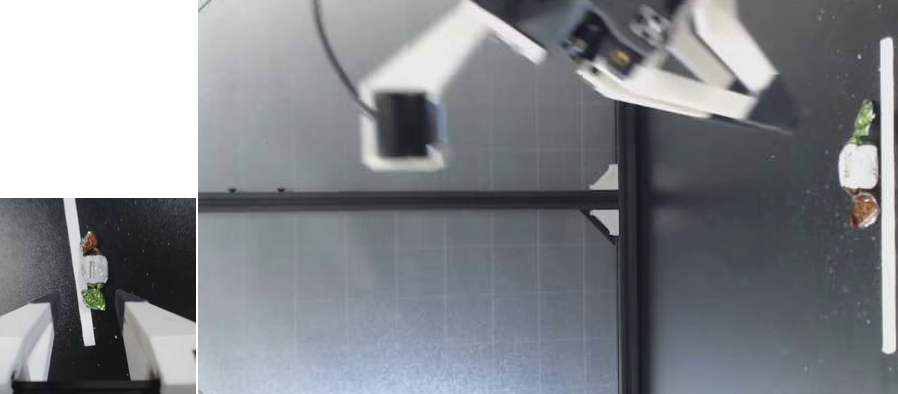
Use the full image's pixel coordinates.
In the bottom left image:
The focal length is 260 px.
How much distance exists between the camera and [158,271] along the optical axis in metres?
0.208

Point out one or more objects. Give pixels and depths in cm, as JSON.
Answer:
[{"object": "candy", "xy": [94, 269], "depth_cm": 20.2}, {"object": "strip", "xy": [79, 271], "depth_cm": 21.0}]

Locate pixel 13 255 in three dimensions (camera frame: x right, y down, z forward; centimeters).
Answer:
(-7.0, -3.3, 21.3)

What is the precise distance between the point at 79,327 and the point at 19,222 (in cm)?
9.9

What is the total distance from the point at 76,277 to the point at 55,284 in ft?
0.061

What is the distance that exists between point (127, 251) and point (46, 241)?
0.066 metres

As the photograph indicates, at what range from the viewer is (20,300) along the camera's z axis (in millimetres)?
212

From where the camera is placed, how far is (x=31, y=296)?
21.2cm

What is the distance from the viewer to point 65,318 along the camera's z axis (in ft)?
0.694

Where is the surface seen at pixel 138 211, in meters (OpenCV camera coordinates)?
(0.033, -0.067, 0.209)

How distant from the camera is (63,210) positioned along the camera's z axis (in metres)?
0.211

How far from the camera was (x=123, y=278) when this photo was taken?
0.209 m

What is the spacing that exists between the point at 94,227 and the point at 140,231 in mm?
37

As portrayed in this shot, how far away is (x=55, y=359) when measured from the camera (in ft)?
0.696

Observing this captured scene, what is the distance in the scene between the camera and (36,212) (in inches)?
8.35
